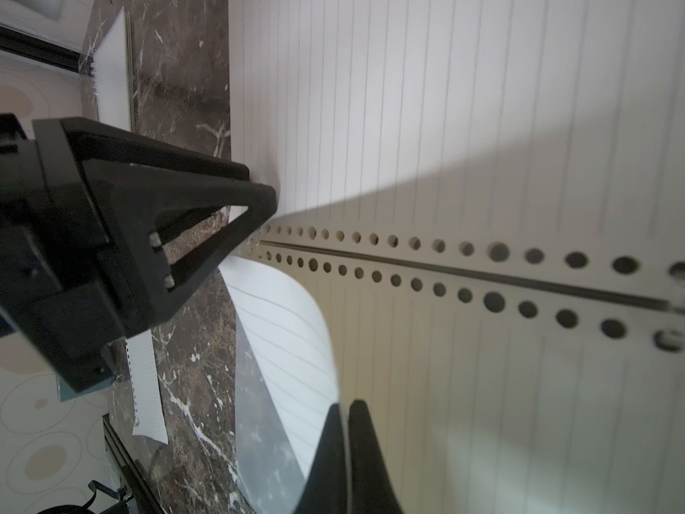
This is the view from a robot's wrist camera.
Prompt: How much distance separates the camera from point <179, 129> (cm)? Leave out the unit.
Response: 26.3

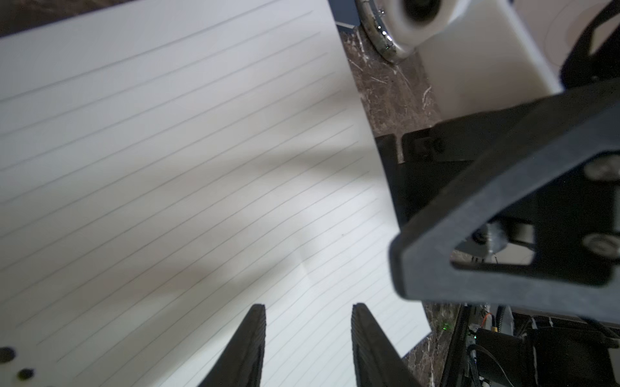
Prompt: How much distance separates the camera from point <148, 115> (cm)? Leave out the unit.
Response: 10.2

